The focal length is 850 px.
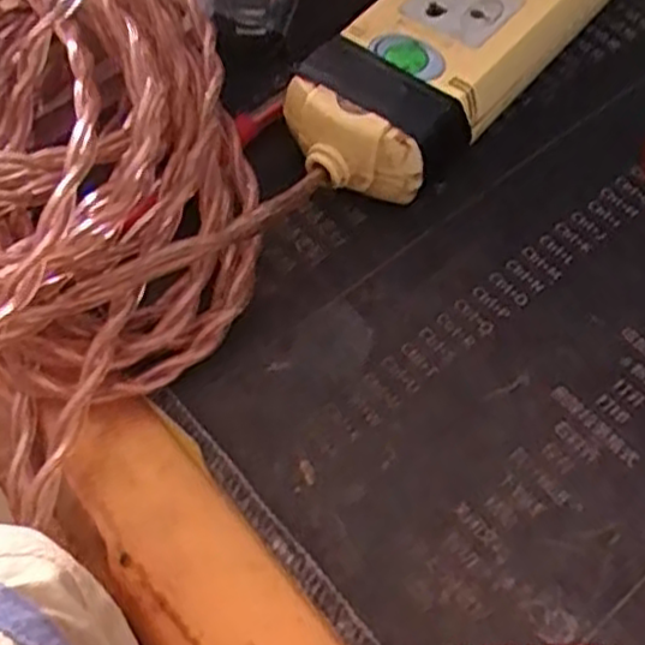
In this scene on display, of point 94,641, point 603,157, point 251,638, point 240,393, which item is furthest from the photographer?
point 603,157

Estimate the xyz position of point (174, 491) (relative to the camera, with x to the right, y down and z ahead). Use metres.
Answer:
(-0.042, 0.048, 0.242)

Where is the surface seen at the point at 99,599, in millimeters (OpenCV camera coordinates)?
(-54, 67, 205)

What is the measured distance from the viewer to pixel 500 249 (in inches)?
11.01

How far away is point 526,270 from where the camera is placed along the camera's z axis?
0.909ft

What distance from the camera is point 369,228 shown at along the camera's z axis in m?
0.29

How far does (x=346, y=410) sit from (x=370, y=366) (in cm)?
1.6

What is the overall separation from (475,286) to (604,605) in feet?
0.33

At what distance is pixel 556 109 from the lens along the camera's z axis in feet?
1.03

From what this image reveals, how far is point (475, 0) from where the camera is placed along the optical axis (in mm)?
297

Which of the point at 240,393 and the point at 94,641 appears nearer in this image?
the point at 94,641

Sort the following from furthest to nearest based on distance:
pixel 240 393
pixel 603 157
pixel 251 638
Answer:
pixel 603 157 > pixel 240 393 > pixel 251 638

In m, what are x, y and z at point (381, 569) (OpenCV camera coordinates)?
(0.016, 0.065, 0.228)

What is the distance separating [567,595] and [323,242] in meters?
0.13

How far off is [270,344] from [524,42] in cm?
13.5

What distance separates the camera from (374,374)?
0.26 metres

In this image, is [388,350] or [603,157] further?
[603,157]

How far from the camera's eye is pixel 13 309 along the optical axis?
0.23m

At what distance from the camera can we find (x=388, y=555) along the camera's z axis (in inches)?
9.05

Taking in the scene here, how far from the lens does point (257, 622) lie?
22.5cm

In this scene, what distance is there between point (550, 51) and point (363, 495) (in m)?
0.18

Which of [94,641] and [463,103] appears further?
[463,103]

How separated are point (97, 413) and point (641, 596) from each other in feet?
0.52
